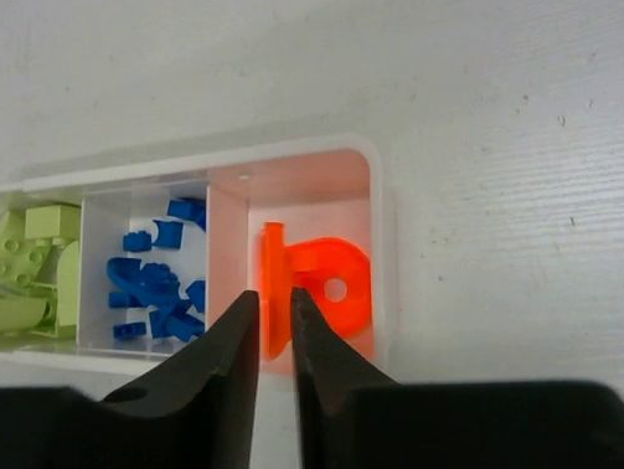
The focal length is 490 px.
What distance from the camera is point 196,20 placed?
304mm

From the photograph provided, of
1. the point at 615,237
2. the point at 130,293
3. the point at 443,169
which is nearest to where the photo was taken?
the point at 615,237

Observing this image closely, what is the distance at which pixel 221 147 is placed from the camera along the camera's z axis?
0.286m

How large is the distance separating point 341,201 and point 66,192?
15.1 cm

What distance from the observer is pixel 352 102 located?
0.256 meters

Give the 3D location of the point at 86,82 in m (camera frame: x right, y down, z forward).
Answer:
(-0.159, -0.107, 0.338)

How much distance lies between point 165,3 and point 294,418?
0.269 m

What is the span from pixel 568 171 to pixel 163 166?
17.9 cm

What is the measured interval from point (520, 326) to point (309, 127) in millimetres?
143

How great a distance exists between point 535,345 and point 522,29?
0.467 feet

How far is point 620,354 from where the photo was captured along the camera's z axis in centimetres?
20.0

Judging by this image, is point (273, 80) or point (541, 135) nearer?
point (541, 135)

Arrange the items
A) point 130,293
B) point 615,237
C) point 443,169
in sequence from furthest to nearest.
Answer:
point 130,293 > point 443,169 > point 615,237

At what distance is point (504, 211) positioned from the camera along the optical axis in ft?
0.729

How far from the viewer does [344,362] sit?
0.089 m

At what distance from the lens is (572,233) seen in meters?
0.211

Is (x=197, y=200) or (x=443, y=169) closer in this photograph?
(x=443, y=169)

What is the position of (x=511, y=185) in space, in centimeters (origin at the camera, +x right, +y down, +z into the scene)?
(8.9, -2.2, 22.2)

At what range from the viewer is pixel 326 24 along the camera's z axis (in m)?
0.267

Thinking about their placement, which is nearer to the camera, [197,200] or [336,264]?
[336,264]

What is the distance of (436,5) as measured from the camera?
244 millimetres

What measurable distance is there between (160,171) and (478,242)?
0.489 feet

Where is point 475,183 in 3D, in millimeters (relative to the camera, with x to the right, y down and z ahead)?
(75, -24, 228)
